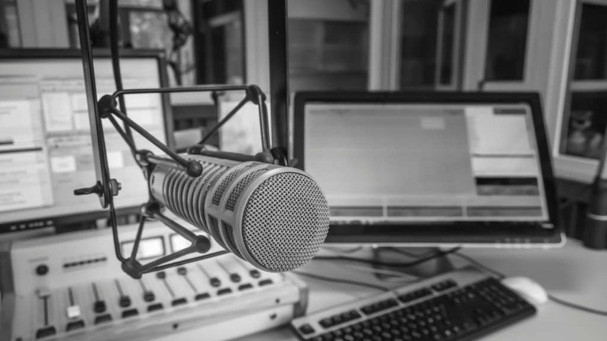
**Question:** I want to know how far the monitor stand seen at (409, 258) is from the camera.
**Answer:** roughly 41.3 in

**Question:** I need the depth offset of the spot at (61, 109) relative to the microphone seen at (249, 208), please.
**Answer:** roughly 15.1 in

**Question:** Is the computer monitor seen at (428, 167) more than 90 in from where the picture was taken?
**Answer:** nope

**Question:** Using depth, how far is the microphone seen at (249, 208) from the monitor stand seen at (409, 258)?
**Answer:** roughly 26.3 in

